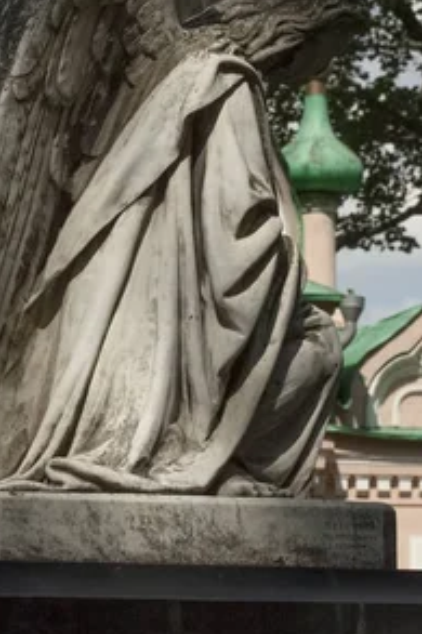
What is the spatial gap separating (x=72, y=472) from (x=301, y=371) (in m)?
0.56

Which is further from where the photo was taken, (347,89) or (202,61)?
(347,89)

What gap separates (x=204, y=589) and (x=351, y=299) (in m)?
21.0

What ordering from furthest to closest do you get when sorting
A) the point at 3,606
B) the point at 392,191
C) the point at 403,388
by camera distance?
the point at 392,191, the point at 403,388, the point at 3,606

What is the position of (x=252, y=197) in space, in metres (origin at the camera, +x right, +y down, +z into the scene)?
(0.08, -0.23, 6.64)

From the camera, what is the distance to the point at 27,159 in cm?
660

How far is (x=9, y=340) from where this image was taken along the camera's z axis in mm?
6545

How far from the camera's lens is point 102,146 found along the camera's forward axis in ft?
22.1

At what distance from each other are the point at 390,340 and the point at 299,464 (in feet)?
71.9

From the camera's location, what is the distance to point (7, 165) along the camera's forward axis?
259 inches

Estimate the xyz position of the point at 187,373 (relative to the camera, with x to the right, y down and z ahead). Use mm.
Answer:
(-45, 106, 6497)

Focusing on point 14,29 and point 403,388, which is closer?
point 14,29

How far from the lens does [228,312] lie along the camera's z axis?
21.4 ft

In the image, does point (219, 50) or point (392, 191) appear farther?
point (392, 191)

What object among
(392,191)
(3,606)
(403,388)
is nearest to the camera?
(3,606)

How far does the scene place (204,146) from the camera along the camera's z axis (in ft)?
22.0

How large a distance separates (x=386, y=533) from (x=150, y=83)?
103 centimetres

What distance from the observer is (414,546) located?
2726cm

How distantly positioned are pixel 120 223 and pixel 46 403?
14.9 inches

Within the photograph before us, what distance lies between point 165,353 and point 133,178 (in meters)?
0.37

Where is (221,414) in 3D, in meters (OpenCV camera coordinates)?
(0.02, 0.18, 6.49)

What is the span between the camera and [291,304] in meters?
6.62

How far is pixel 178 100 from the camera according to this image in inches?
263
